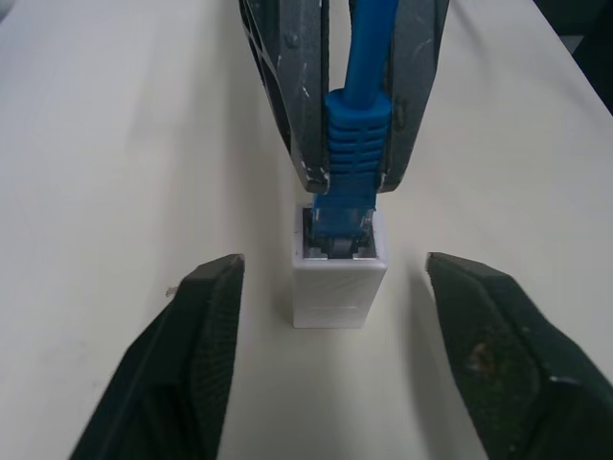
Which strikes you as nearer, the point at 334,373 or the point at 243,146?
the point at 334,373

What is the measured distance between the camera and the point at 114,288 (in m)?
0.11

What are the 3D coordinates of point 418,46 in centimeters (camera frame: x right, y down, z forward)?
(1.8, -3.1, 6.2)

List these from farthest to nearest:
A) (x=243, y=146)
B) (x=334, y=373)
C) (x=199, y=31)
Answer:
(x=199, y=31) → (x=243, y=146) → (x=334, y=373)

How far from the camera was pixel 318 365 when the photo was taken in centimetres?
9.8

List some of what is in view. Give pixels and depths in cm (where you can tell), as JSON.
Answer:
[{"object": "blue cable", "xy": [354, 134]}, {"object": "white coupler", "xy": [340, 278], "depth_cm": 8.5}]

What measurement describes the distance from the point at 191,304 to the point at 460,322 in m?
0.06

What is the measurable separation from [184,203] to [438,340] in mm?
90

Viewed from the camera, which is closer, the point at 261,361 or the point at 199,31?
the point at 261,361

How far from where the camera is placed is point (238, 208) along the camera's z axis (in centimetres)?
12.7

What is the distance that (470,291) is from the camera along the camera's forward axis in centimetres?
7.9

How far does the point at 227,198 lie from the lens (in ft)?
0.42

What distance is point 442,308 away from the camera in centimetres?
9.4

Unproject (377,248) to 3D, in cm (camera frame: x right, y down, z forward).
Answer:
(1.6, 0.4, 8.4)

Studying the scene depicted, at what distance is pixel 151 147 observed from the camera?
14.5 centimetres

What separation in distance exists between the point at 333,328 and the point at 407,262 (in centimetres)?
3.0

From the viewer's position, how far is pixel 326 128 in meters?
0.07

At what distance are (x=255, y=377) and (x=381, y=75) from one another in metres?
0.07
